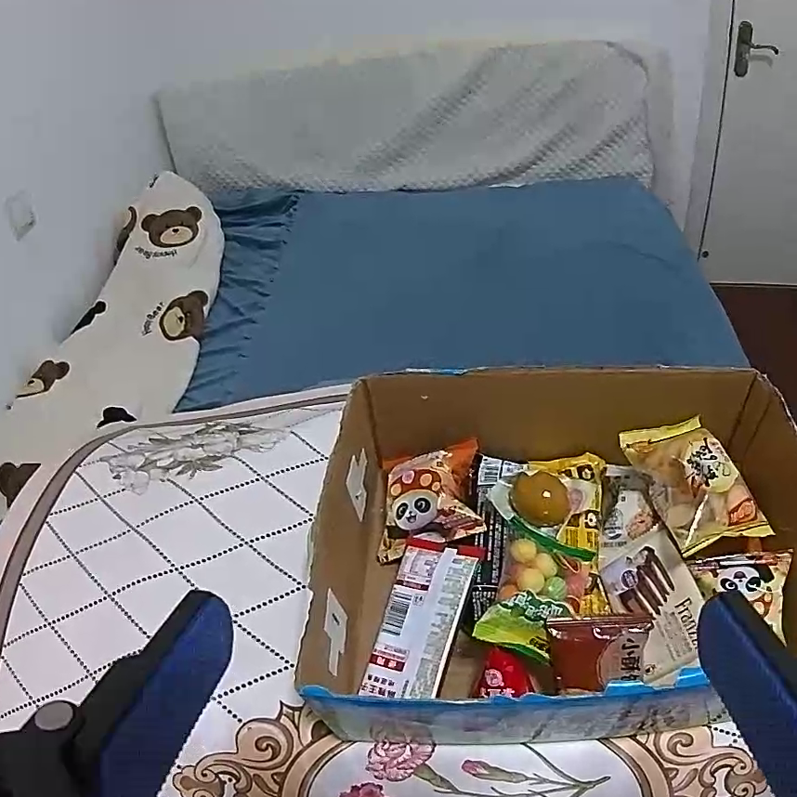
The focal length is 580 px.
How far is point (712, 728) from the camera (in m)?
0.316
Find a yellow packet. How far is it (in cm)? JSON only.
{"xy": [701, 499], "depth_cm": 35.8}
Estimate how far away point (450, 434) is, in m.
0.454
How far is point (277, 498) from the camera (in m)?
0.448
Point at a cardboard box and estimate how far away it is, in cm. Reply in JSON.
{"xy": [521, 414], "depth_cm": 44.1}
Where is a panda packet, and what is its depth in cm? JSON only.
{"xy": [428, 486], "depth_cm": 41.1}
